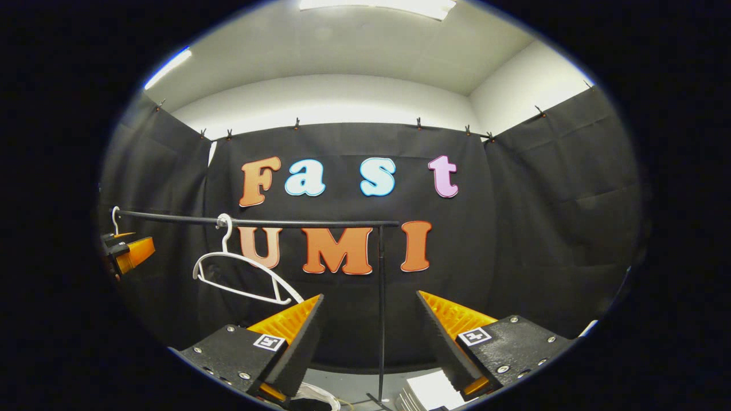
From this vantage point, how far off is the spot at pixel x=384, y=101?
a: 11.8 inches b: 25.4 inches c: 54.9 inches
c
If I'm looking through this camera, how far away is the spot at pixel x=430, y=245?
a: 39.0 inches b: 21.0 inches c: 72.4 inches
a
How far does the spot at pixel x=358, y=249 lie from the point of view of this shot?
a: 5.6 inches b: 38.2 inches c: 10.6 inches d: 20.1 inches
b
